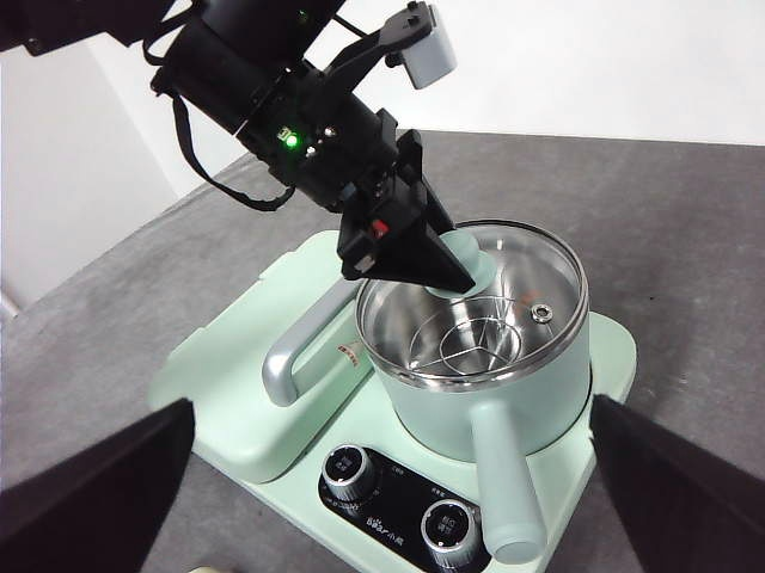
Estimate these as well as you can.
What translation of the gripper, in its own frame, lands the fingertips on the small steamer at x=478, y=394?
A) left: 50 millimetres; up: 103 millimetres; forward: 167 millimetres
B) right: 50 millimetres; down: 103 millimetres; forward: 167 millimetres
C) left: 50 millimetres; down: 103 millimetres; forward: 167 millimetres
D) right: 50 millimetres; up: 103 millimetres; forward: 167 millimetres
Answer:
B) right: 50 millimetres; down: 103 millimetres; forward: 167 millimetres
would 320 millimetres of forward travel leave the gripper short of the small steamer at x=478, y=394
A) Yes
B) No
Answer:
B) No
